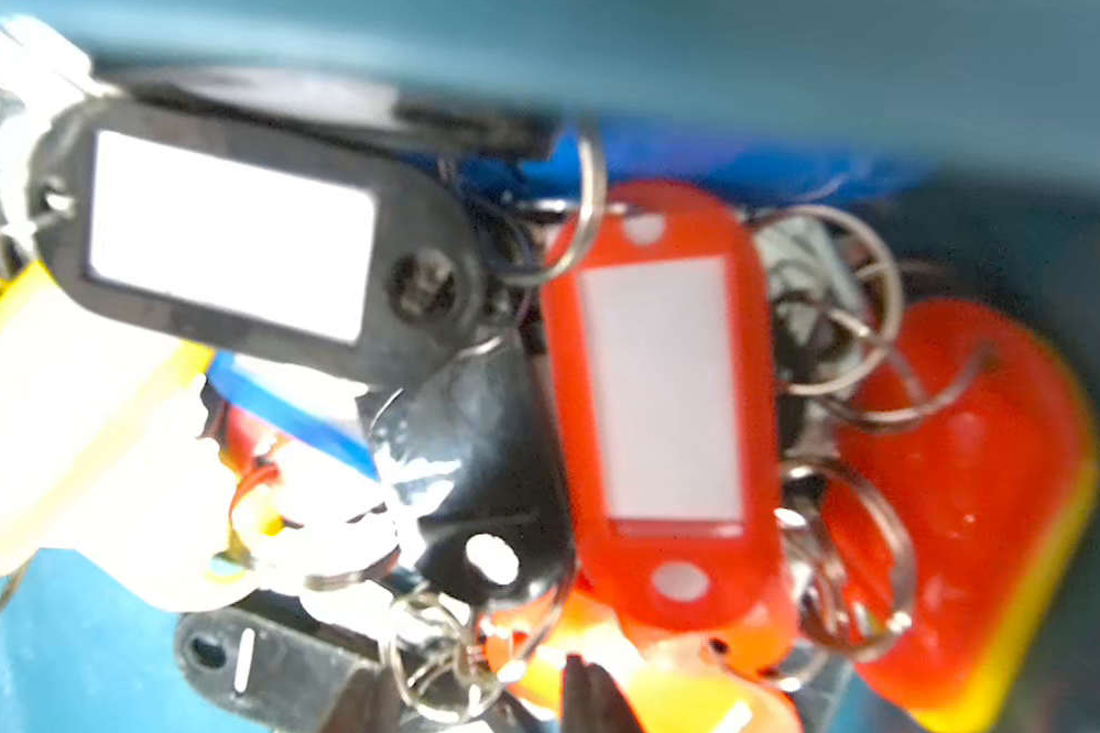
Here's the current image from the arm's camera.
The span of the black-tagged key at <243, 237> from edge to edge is 2.2 cm.
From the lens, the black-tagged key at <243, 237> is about 7.3 cm away.
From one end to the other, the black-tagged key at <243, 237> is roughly 4.8 cm.
